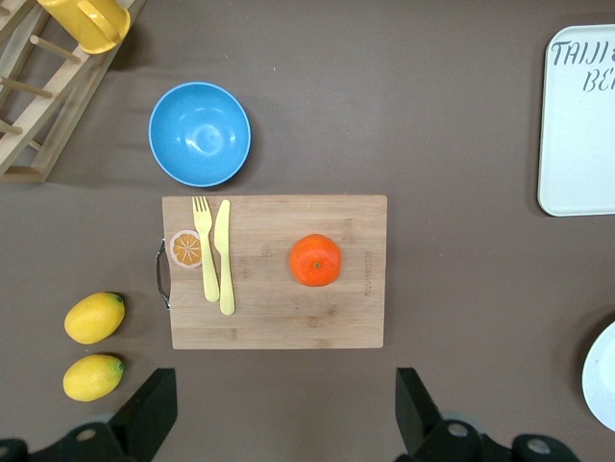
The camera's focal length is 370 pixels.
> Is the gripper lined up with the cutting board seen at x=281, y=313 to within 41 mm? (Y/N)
N
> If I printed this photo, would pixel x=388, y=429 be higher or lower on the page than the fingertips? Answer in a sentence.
In the photo, pixel x=388, y=429 appears lower than the fingertips.
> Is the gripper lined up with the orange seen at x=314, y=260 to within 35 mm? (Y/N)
Y
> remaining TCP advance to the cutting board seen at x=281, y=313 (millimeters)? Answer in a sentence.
Moving straight along its axis, the tool tip reaches the level of the cutting board seen at x=281, y=313 after 398 mm.
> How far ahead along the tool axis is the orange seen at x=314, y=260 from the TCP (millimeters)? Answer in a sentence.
The orange seen at x=314, y=260 lies ahead of the gripper tips, along the gripper axis, by 332 mm.
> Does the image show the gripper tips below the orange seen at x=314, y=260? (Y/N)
Y.
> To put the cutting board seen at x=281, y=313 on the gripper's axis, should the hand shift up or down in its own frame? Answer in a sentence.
For pointing at the cutting board seen at x=281, y=313, the required vertical shift in the end effector's frame is down.
